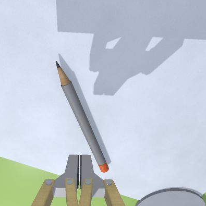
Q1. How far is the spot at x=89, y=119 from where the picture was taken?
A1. 19.8 cm, roughly.

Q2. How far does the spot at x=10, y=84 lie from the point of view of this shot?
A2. It's 17.3 cm away.

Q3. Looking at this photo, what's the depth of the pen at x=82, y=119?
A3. The depth is 18.5 cm.

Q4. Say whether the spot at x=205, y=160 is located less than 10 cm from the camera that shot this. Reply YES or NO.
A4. NO

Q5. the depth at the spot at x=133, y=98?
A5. Maybe 18.9 cm.

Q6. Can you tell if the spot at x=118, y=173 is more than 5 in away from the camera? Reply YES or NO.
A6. YES

